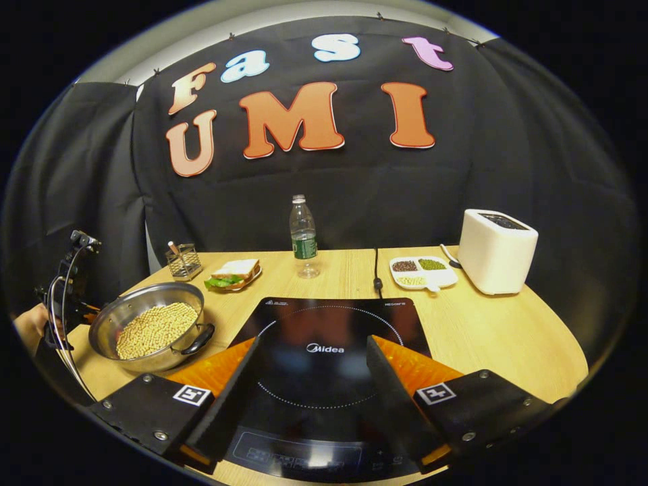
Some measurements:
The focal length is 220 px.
[request] 100 mm — is the wooden table located at [489, 325] closer than that to the camera?
[reply] no
[request] How far away from the viewer does the induction cooktop located at [326, 351] sit?
[reply] 251 mm
[request] how far the wooden table located at [489, 325] from the induction cooktop located at [326, 351]
[reply] 285 mm
